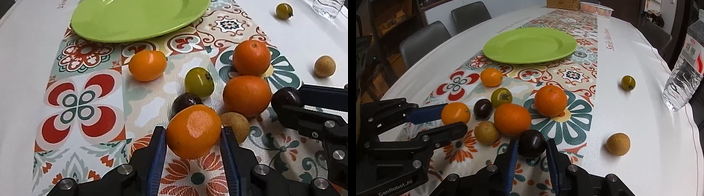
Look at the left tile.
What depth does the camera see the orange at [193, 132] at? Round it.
Its depth is about 11 cm.
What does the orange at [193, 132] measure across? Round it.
3 cm, roughly.
